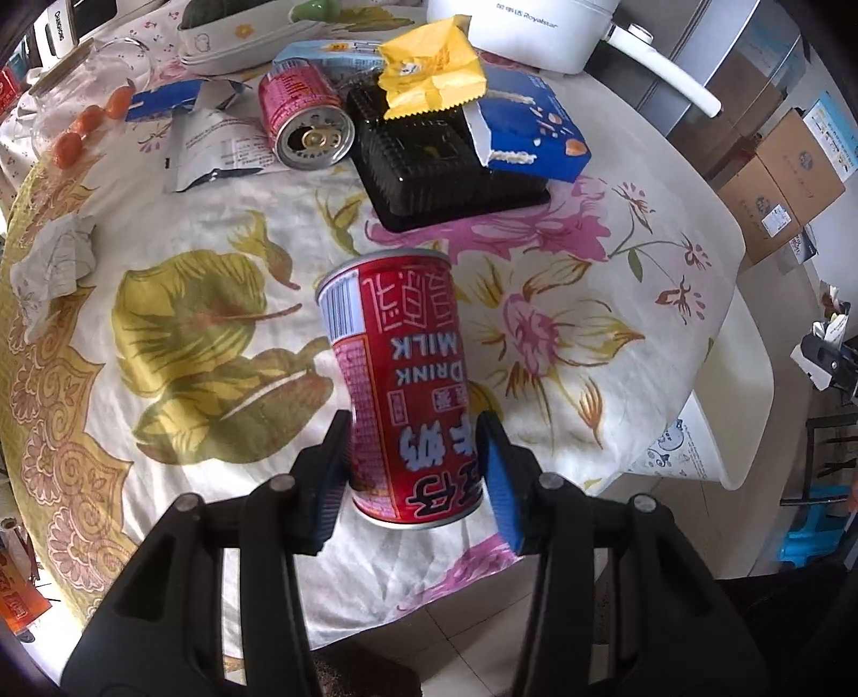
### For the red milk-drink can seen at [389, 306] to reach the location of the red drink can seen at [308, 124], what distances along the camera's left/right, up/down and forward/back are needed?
left by 5.2 cm; up by 11.0 cm; forward by 5.4 cm

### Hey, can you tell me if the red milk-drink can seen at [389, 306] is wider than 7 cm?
no

